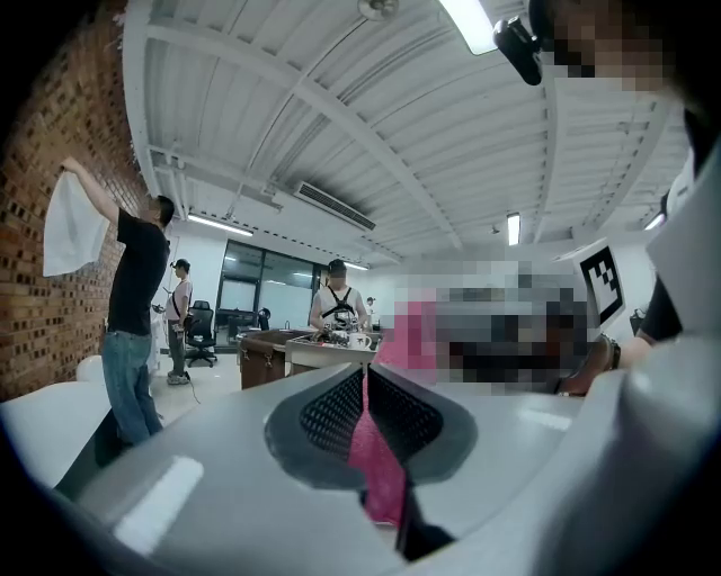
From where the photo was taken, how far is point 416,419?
6.6cm

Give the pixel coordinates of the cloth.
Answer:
(377,461)
